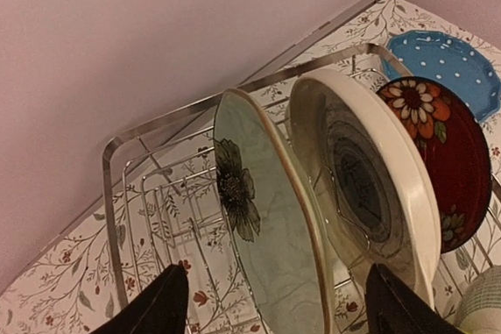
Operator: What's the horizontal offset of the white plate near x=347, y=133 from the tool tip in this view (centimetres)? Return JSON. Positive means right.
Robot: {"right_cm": 5.0}
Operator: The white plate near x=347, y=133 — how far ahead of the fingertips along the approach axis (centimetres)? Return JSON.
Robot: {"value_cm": 12.4}
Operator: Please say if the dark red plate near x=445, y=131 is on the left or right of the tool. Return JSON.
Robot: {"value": "right"}
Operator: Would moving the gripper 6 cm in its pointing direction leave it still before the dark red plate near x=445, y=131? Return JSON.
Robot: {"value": true}
